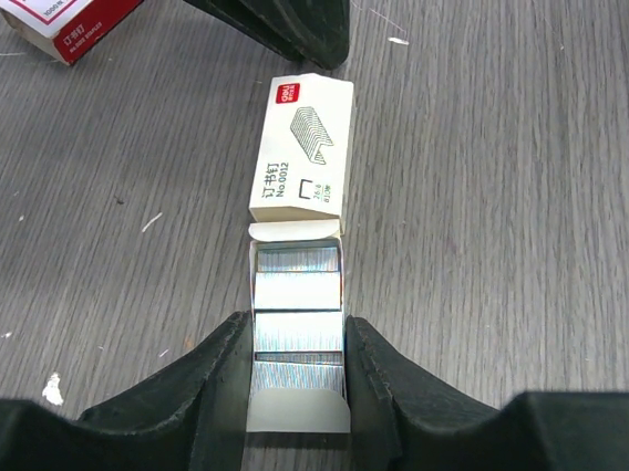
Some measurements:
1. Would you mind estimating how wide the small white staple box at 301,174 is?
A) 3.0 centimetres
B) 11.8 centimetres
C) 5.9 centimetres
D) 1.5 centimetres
A
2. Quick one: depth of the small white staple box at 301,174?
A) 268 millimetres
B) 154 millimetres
B
